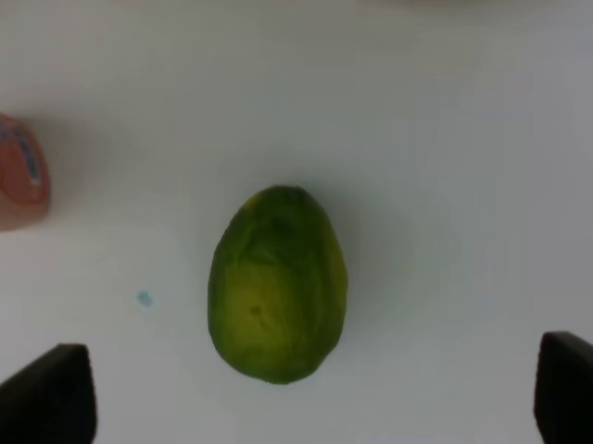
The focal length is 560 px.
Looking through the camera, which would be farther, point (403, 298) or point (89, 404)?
point (403, 298)

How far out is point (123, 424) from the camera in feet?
0.937

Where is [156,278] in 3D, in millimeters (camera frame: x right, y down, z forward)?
(-72, 28, 285)

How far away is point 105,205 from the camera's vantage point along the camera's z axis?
28.4cm

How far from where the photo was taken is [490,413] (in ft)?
0.955

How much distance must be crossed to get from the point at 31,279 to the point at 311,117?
0.531ft

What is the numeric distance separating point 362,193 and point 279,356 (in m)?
0.101

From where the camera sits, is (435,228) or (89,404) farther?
(435,228)

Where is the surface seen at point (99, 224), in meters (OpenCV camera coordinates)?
(-0.100, 0.000, 0.284)

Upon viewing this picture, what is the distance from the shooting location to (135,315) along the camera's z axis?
0.285m

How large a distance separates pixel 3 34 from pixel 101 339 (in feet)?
0.523

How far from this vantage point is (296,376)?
0.233 metres

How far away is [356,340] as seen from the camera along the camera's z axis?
288mm

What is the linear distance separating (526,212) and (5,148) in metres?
0.249

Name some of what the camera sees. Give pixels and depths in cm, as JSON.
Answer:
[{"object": "small pink white-capped bottle", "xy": [18, 175], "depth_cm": 24.8}]

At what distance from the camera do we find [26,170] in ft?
0.842

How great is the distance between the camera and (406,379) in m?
0.289
